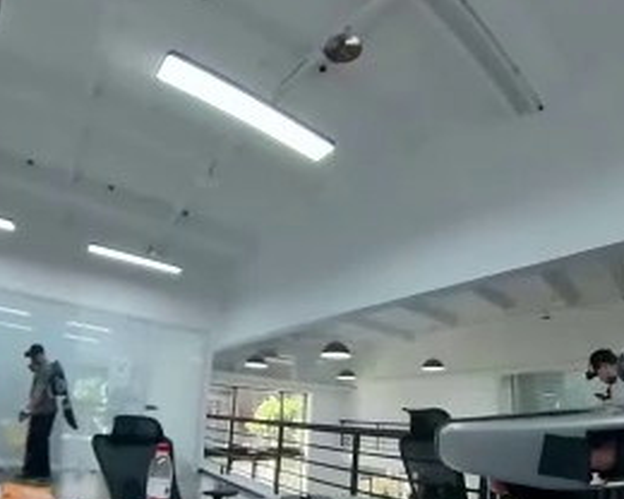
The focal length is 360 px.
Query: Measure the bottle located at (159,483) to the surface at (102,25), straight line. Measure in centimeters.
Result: 325.6 cm.
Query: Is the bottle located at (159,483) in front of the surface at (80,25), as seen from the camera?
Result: Yes.
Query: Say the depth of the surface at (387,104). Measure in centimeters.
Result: 317.4 cm.
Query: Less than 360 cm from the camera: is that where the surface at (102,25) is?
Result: Yes.
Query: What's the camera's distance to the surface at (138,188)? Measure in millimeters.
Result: 4594 mm.
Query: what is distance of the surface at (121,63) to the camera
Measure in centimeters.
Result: 288.3 cm.
